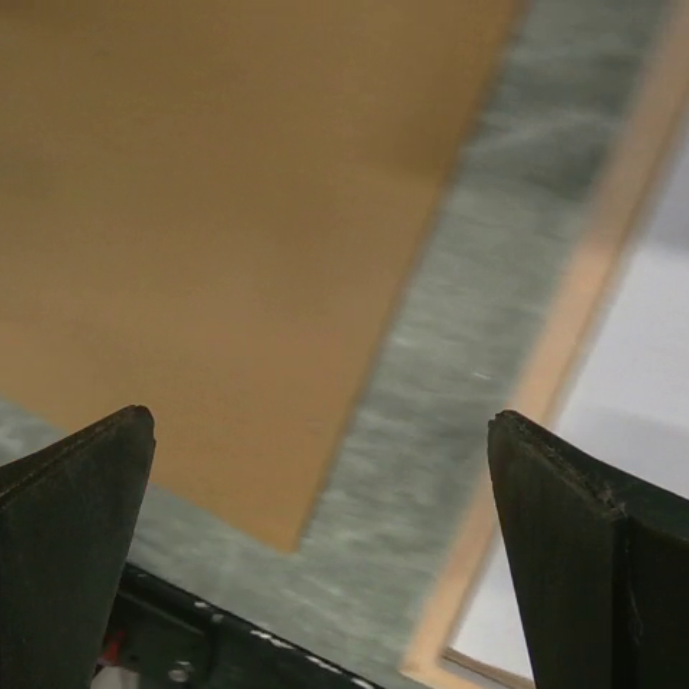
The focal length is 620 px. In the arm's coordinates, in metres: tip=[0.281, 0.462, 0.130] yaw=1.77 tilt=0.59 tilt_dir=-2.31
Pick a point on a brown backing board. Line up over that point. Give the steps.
Brown backing board: at (144, 172)
Going straight down, the gripper lands at: (438, 283)
Gap right in the image ≈ -0.130 m
Gap up in the image ≈ 0.037 m
Image right, in the arm's axes = (cos(yaw), sin(yaw)) = (cos(1.77), sin(1.77)) = (-0.198, 0.980)
Image up, in the arm's axes = (-sin(yaw), cos(yaw)) = (-0.980, -0.198)
Move = gap right × image right + gap up × image up = -0.130 × (-0.198, 0.980) + 0.037 × (-0.980, -0.198) = (-0.011, -0.135) m
Goal = tip + move = (0.281, 0.462) + (-0.011, -0.135) = (0.270, 0.327) m
Length of the move = √((-0.011)² + (-0.135)²) = 0.135 m
Already lined up (within 0.02 m)? 0.135 ≥ 0.02, so no
